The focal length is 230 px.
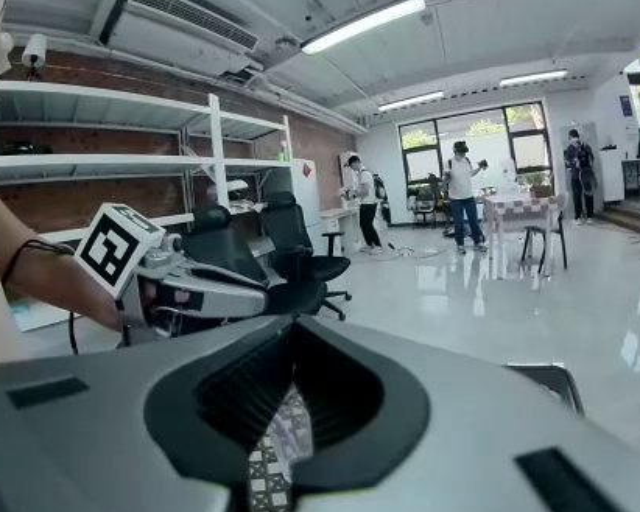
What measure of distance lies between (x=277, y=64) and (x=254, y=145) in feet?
3.57

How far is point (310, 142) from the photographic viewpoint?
382.9 cm

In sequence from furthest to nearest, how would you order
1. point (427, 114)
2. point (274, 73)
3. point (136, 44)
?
point (427, 114) > point (274, 73) > point (136, 44)

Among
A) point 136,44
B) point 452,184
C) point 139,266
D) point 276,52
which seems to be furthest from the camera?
point 452,184

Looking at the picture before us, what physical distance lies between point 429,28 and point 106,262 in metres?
3.48

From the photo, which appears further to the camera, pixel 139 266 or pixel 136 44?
pixel 136 44

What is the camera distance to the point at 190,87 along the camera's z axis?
188.8 cm

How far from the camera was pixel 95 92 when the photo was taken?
2.749 feet

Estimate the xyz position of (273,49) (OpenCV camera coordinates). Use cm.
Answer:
(-53.8, -245.5, 209.5)

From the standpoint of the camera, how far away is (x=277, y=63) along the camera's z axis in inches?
86.38

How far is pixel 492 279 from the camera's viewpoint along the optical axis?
2.29 metres

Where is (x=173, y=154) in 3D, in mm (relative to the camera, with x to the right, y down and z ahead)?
(-1432, -937, 1891)

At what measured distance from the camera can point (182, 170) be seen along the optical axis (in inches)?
72.96

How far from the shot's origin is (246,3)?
3.748 ft

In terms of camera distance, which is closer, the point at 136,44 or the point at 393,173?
the point at 136,44

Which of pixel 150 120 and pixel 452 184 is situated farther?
pixel 452 184

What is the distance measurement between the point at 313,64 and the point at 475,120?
402.9 centimetres

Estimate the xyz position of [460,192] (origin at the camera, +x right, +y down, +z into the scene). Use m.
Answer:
(2.051, -0.846, 3.082)

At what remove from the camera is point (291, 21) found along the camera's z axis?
1.64 metres

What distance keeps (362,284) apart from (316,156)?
251.6cm

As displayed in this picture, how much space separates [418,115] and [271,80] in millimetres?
3559

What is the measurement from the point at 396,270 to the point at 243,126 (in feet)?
8.29

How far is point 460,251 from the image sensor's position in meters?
3.33
